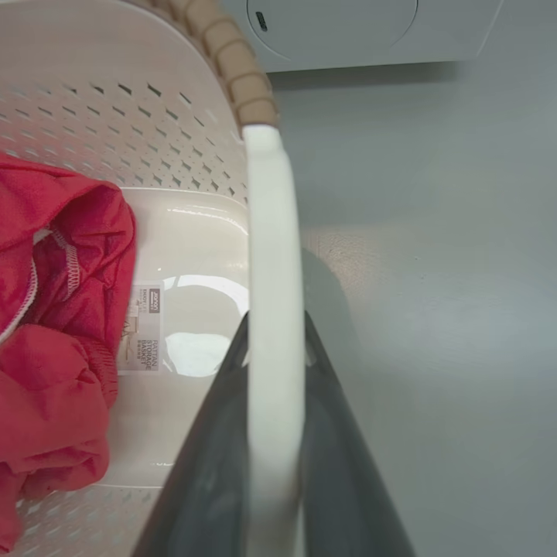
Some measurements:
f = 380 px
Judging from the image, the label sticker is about 55 mm long.
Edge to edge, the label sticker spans 23 mm.
